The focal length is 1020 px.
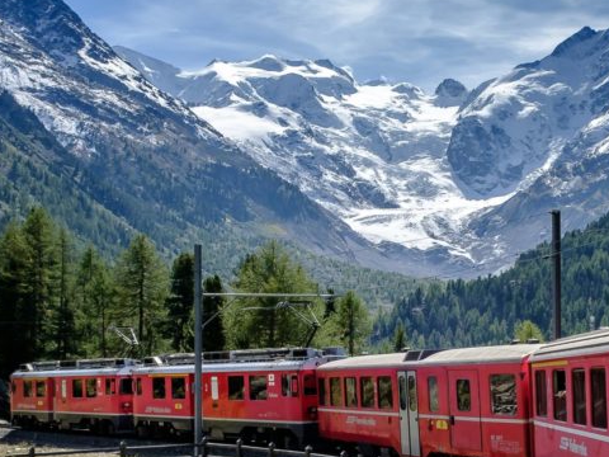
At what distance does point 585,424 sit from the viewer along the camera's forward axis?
16669 millimetres

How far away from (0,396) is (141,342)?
10.9 metres

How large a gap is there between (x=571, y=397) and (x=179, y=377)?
87.3 ft

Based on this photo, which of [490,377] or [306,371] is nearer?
[490,377]

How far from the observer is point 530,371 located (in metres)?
22.3

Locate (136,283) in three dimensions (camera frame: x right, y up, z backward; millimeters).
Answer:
(-12512, -4113, -76423)

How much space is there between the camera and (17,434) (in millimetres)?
51747

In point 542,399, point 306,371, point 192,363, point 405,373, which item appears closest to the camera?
point 542,399

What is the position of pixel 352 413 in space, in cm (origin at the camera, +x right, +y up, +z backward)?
(150, -583, -3210)

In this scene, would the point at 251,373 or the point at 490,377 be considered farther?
the point at 251,373

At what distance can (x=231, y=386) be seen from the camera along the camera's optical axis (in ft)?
127

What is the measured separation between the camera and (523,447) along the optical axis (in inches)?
891

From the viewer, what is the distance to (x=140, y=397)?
45.8 metres

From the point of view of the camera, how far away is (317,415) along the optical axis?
35.3m

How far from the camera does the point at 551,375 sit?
19943 mm

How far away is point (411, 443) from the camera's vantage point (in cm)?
2813

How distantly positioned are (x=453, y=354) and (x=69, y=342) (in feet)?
190

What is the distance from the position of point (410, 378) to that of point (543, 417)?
301 inches

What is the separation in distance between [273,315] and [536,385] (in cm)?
5178

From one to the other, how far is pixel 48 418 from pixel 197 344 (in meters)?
22.8

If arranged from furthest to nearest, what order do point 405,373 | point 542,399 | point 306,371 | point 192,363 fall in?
point 192,363 → point 306,371 → point 405,373 → point 542,399

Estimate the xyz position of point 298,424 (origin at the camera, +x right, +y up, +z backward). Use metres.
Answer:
(-0.19, -6.81, -35.40)

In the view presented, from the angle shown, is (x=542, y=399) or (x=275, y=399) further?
(x=275, y=399)
